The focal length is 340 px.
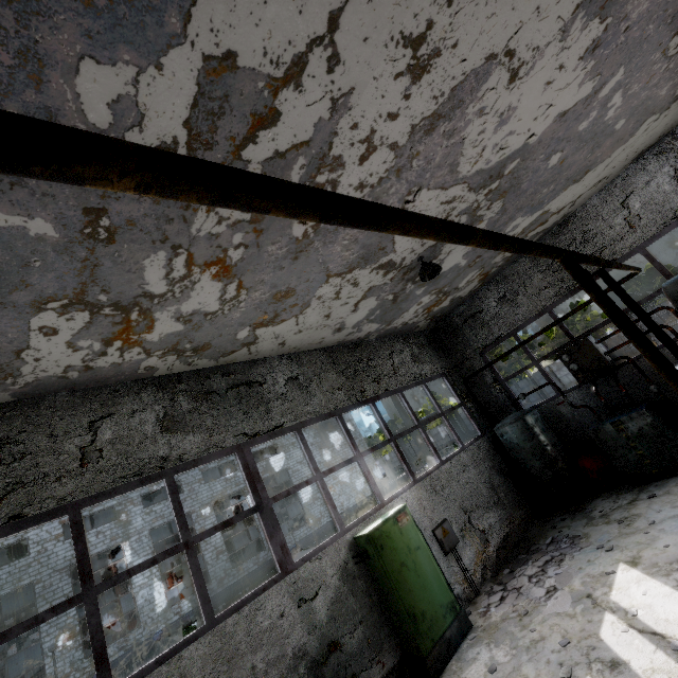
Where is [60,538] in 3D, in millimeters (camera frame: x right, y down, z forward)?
(-17688, 12702, 21562)

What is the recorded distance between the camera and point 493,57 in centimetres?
406

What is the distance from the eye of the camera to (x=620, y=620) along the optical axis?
500 cm

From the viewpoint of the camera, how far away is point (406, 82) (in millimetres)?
3803

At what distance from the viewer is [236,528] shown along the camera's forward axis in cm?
4353

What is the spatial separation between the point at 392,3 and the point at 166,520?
30.4 metres

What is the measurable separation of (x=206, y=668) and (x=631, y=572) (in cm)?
700

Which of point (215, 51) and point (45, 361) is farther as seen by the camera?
point (45, 361)

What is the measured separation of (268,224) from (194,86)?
187 cm

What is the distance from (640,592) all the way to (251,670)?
19.9ft

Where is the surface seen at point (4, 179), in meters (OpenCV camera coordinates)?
(-2.80, -1.33, 2.84)

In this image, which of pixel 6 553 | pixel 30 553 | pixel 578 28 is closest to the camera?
pixel 578 28

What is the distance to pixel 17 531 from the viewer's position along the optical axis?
4.57m

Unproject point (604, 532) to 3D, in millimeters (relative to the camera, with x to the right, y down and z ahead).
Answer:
(5837, 4253, 7457)

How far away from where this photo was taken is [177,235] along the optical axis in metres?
4.12

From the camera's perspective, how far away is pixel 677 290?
323 centimetres

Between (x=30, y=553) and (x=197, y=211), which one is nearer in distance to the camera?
(x=197, y=211)

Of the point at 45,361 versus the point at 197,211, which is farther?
the point at 45,361

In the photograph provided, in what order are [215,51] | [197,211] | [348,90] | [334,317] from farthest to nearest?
[334,317] > [197,211] > [348,90] > [215,51]

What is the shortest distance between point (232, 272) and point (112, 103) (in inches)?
102

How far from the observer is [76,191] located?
3172 millimetres

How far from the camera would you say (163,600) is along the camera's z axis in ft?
73.8

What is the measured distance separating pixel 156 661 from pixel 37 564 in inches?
951
